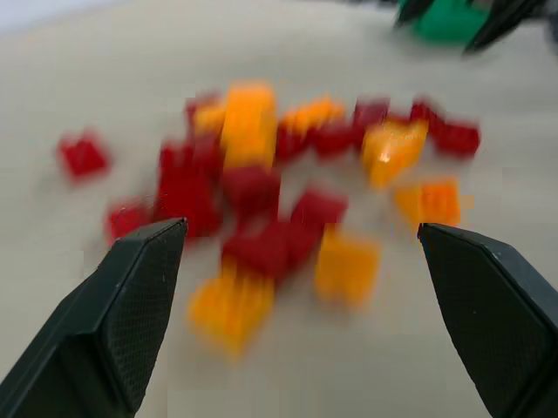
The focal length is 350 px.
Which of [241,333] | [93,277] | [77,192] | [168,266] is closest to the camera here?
[93,277]

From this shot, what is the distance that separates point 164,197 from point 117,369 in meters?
0.158

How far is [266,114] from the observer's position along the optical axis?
27.2cm

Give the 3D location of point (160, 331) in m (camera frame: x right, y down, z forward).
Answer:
(-0.028, 0.029, 0.081)

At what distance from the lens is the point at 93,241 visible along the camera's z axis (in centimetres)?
21.5

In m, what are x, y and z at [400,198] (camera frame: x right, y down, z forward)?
(0.082, -0.008, 0.232)

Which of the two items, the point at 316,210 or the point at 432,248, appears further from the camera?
the point at 316,210

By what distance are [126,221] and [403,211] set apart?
17.5 cm

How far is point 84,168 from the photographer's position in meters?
0.261

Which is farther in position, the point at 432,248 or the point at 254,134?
the point at 254,134

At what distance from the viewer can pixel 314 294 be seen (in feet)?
0.610

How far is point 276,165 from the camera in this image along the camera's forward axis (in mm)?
273

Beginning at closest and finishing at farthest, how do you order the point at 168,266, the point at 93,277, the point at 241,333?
the point at 93,277
the point at 168,266
the point at 241,333

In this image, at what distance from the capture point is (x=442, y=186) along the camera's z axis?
0.731 feet

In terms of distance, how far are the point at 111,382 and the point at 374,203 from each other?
212mm

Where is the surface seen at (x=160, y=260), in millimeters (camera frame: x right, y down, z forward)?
(-28, 12, 81)

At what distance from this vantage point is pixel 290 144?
0.259 meters

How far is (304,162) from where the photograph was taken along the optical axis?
0.279m

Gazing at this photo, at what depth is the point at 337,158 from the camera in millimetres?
281

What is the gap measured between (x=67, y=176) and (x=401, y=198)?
252 mm

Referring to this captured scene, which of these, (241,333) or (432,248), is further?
(241,333)

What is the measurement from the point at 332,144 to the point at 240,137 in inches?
2.77

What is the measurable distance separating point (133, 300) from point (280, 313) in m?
0.120
